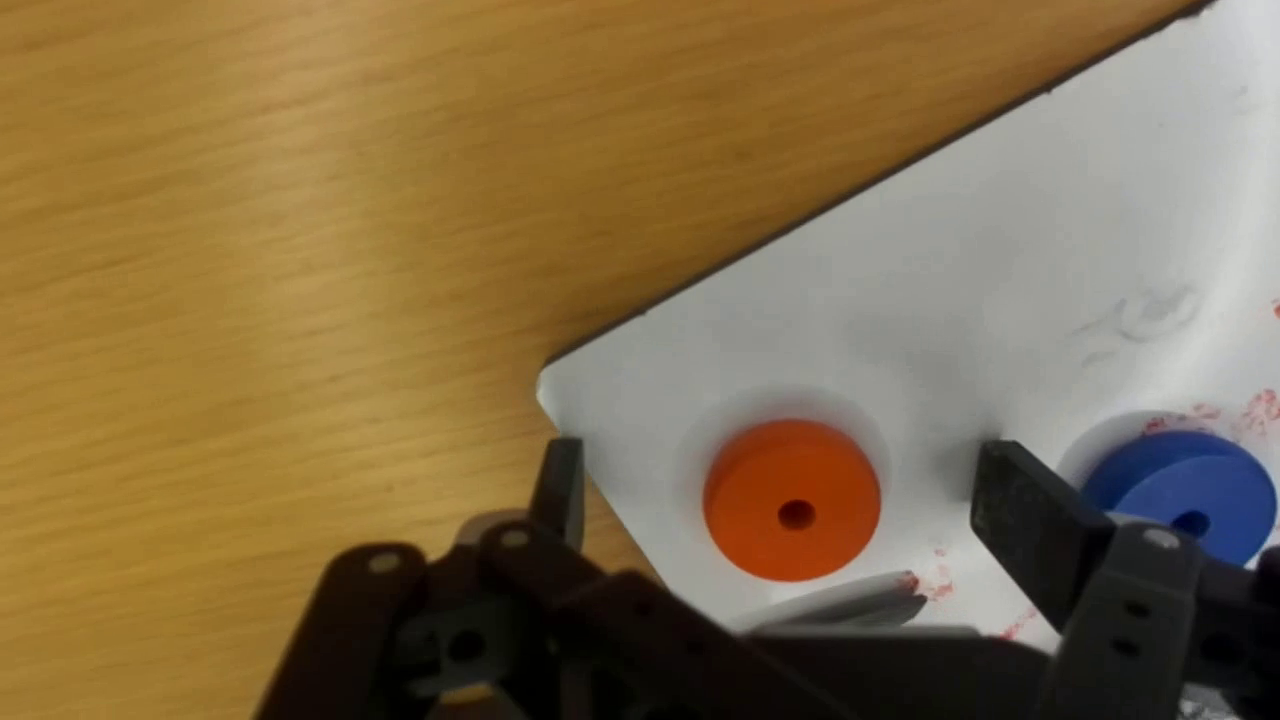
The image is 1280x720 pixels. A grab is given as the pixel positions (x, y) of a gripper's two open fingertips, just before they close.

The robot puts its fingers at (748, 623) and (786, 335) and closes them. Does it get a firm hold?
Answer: Yes

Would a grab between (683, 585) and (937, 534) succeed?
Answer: No

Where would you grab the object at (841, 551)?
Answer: [[661, 524], [921, 458]]

